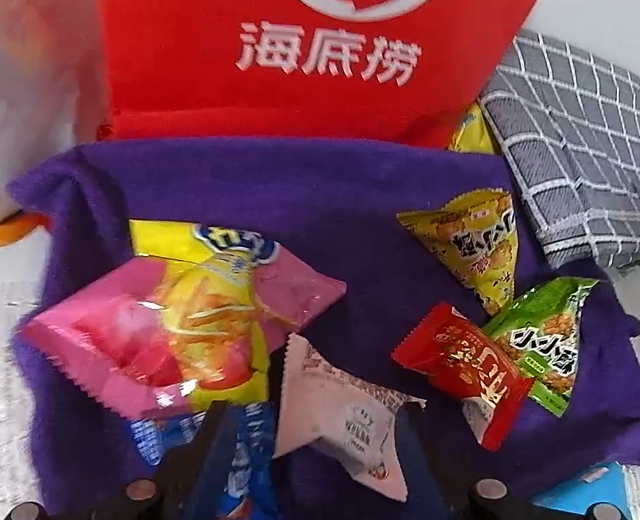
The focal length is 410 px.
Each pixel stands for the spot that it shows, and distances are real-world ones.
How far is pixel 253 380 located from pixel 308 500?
5.8 centimetres

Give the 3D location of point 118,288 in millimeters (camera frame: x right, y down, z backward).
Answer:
(-74, 9, -136)

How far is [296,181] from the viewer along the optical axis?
23.0 centimetres

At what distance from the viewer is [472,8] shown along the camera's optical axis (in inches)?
6.89

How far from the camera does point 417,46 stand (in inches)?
7.59

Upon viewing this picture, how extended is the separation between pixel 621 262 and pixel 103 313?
383mm

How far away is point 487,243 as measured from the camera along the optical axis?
0.208 metres

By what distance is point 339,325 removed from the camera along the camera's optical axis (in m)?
0.200

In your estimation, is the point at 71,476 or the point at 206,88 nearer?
the point at 71,476

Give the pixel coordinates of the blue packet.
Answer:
(237,484)

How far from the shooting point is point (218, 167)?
0.695ft

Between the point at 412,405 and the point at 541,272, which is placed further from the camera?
the point at 541,272

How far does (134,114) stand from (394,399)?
194 mm

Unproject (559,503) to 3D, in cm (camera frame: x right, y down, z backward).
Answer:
(9.7, 9.3, -11.9)

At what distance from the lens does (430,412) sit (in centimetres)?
18.4

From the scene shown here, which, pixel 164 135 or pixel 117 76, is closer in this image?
pixel 117 76

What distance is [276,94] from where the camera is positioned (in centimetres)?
20.4

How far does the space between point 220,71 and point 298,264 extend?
0.105 m
